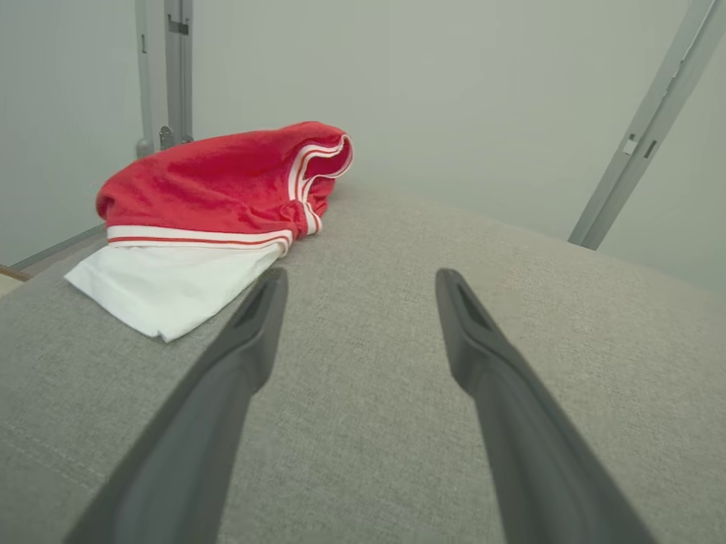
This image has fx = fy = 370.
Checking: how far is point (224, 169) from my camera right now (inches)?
13.1 in from the camera.

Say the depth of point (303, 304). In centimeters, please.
Looks like 27.1 cm.

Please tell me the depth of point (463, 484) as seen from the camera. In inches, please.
Roughly 7.8 in.

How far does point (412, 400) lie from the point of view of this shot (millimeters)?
I'd say 228 mm.

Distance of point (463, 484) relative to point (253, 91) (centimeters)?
Estimated: 79.2 cm.

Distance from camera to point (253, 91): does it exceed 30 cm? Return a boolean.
true

